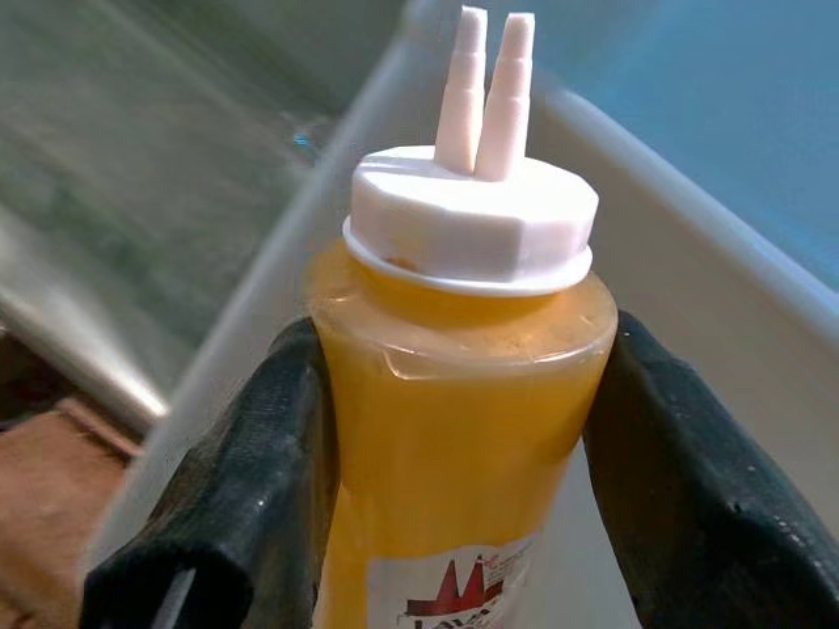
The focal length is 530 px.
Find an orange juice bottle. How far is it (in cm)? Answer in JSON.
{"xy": [464, 317], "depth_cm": 6.8}
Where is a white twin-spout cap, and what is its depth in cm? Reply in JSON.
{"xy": [462, 215], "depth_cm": 6.2}
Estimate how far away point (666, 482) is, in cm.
6.3
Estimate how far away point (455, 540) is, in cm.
8.3
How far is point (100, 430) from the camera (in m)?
0.444
